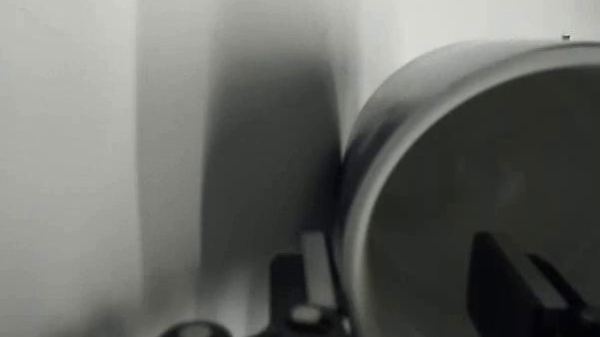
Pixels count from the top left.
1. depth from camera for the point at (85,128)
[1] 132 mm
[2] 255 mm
[1]
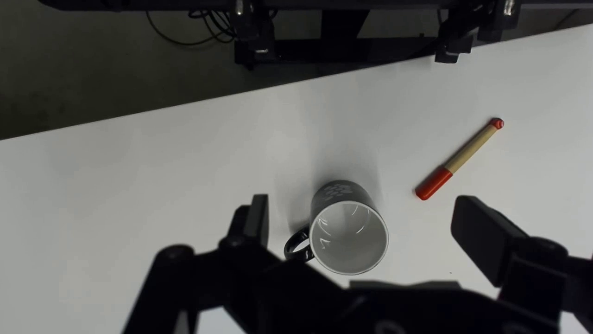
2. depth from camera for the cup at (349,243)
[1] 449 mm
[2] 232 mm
[1]
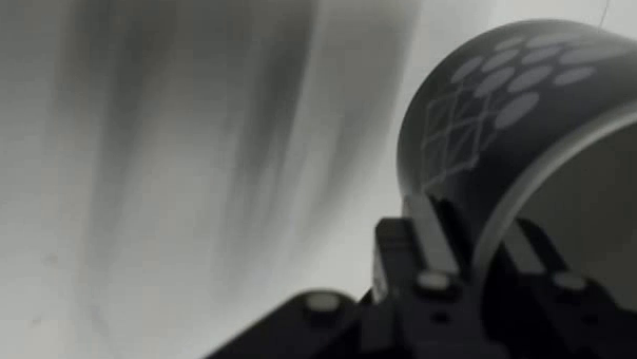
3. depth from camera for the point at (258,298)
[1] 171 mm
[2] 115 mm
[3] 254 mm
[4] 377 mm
[3]
